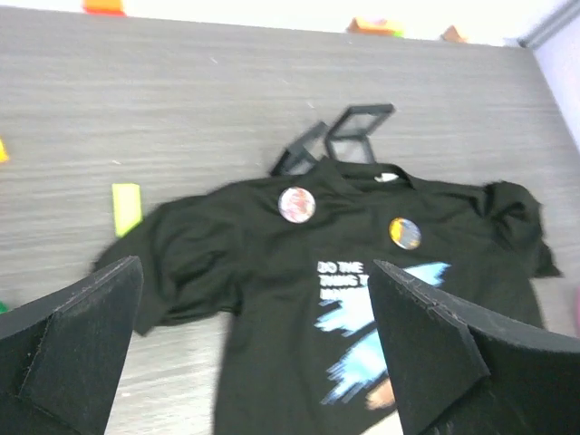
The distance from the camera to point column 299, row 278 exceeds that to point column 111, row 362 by 362 mm.
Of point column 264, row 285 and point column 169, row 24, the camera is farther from point column 169, row 24.
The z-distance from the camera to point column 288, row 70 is 595 mm.
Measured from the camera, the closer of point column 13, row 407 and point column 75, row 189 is point column 13, row 407.
